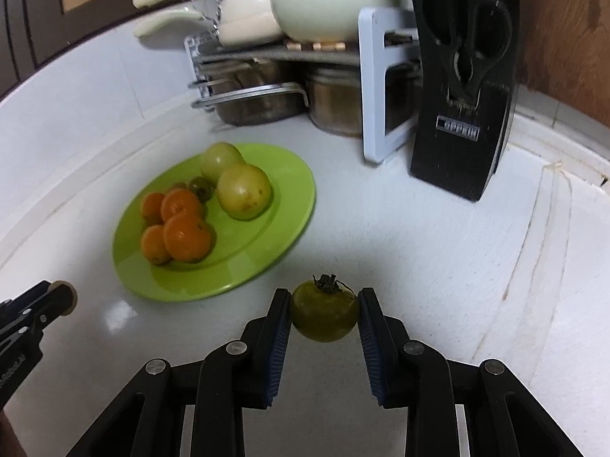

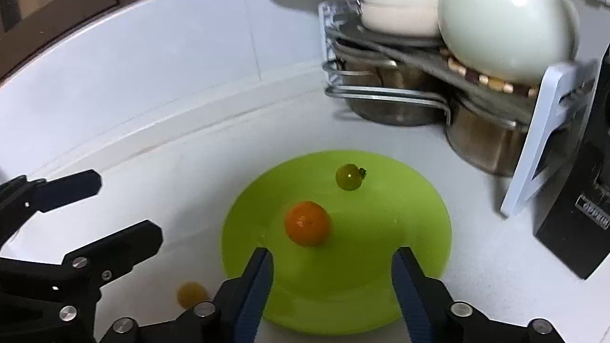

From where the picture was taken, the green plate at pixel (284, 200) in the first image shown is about 25 centimetres away.
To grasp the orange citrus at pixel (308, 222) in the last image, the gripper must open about 4 centimetres.
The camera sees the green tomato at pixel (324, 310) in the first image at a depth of 10 centimetres.
